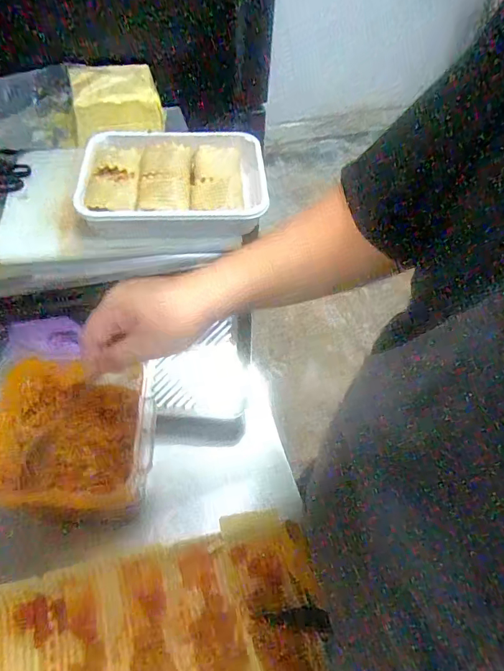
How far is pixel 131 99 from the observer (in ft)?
2.571

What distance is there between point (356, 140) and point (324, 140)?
16.9cm

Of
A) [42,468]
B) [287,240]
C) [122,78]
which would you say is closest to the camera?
[287,240]

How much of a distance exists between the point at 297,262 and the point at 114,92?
0.592 meters

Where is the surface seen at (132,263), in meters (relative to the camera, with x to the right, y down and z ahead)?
(-0.191, -0.113, 0.693)

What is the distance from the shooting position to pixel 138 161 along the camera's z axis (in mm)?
698

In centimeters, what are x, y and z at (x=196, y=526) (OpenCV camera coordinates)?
(-7.7, 26.3, 59.5)

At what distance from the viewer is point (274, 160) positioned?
198.6 cm

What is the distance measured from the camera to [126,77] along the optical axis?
80.6 centimetres

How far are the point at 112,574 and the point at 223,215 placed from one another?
20.18 inches

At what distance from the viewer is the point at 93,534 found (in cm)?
56.0

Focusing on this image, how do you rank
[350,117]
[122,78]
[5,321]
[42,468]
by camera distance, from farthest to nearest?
[350,117], [122,78], [5,321], [42,468]

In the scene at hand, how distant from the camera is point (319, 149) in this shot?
6.815 feet

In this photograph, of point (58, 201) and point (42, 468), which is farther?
point (58, 201)

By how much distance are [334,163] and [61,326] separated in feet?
5.665

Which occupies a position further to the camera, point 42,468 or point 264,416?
point 264,416

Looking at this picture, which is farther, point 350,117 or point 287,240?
point 350,117

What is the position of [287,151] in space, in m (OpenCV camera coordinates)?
(0.157, -0.834, 2.020)

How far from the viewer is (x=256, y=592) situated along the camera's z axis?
53.0 cm

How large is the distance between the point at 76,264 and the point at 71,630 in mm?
491

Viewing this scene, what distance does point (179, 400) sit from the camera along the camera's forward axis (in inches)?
26.83

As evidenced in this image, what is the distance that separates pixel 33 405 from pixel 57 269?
9.37 inches

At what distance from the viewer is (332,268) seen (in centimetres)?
41.5
